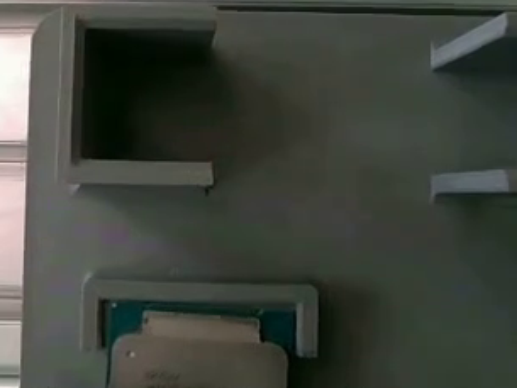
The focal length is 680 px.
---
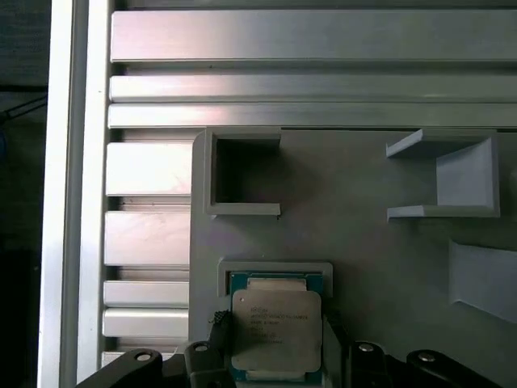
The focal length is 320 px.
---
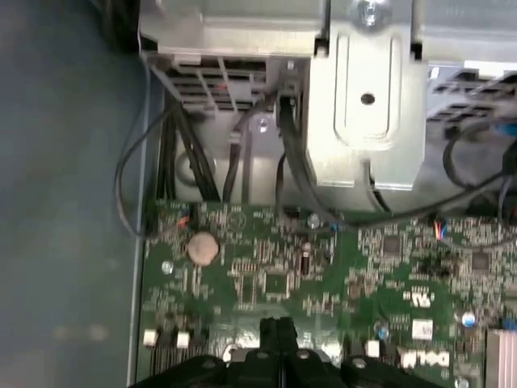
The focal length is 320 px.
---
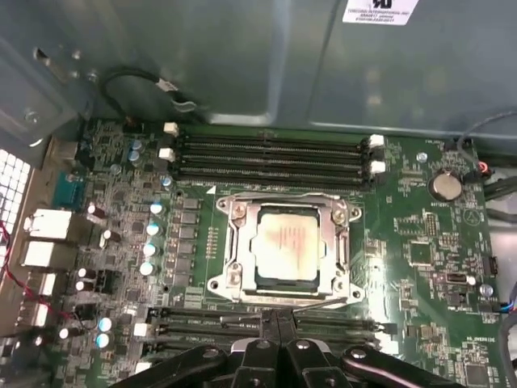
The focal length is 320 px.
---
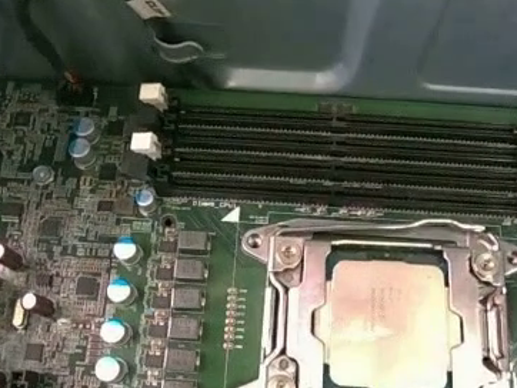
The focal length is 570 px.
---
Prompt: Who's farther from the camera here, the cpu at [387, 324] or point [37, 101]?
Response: Point [37, 101]

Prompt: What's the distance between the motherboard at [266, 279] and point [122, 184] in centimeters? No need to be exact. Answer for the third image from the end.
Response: Approximately 11cm

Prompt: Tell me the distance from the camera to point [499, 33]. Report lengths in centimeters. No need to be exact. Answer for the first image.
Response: Approximately 15cm

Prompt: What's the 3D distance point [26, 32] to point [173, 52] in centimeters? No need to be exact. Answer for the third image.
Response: Approximately 5cm

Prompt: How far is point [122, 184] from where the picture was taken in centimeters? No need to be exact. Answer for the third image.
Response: Approximately 18cm

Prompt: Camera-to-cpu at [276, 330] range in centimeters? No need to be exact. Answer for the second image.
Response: Approximately 15cm

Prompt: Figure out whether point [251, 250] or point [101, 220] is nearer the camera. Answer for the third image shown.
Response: Point [101, 220]

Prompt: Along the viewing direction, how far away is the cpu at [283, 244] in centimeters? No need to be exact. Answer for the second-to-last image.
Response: Approximately 21cm

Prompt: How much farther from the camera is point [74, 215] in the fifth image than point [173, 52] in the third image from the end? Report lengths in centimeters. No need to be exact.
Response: 7cm

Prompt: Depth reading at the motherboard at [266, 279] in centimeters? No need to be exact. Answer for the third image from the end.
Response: Approximately 21cm

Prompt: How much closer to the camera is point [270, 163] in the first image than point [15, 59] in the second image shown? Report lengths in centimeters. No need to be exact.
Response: 90cm

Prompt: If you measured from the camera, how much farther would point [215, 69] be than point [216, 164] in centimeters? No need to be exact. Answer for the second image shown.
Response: Approximately 5cm

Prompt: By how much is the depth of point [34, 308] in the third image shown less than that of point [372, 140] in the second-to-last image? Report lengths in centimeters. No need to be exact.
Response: 11cm

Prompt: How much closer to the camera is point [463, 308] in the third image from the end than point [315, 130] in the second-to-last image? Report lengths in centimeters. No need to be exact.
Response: 4cm

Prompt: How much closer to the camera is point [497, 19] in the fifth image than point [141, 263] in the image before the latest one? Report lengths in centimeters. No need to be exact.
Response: 3cm

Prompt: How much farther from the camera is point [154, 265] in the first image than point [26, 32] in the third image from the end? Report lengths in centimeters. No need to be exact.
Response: 7cm

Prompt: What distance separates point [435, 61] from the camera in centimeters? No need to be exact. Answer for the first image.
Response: Approximately 18cm

